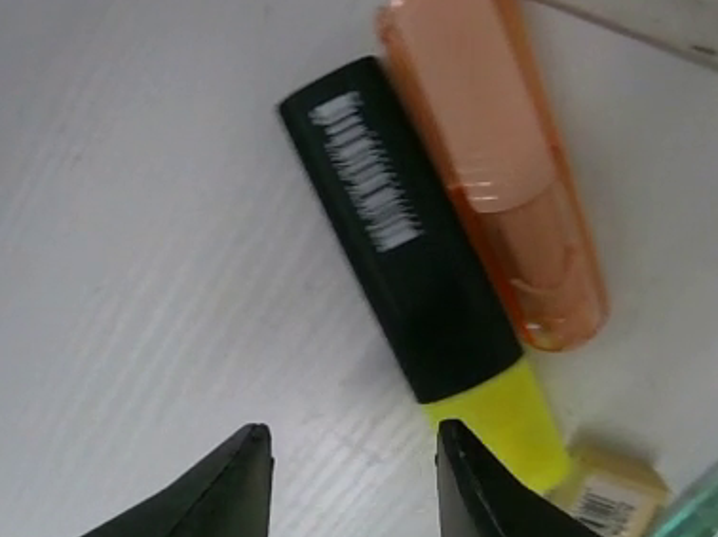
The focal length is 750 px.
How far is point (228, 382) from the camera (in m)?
0.184
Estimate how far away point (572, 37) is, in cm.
15.6
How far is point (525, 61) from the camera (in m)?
0.152
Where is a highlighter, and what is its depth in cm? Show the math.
Location: (437, 308)
Endpoints: (374, 313), (479, 261)
Apparent size = sqrt((479 - 374)**2 + (313 - 261)**2) = 117 px
Real size ~ 2.6 cm
Depth = focal length * real size / apparent size = 750 * 2.6 / 117 = 16.7 cm
